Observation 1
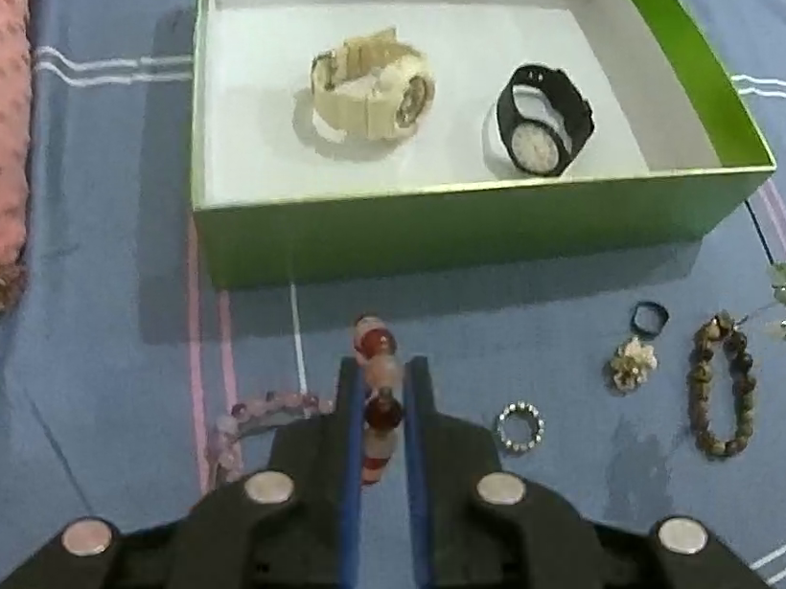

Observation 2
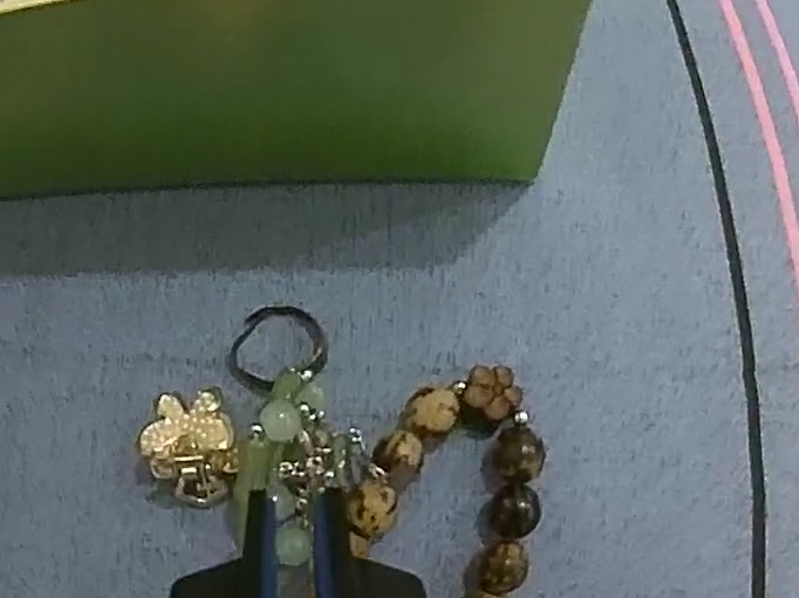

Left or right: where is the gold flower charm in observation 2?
Left
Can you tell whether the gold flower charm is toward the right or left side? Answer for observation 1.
Right
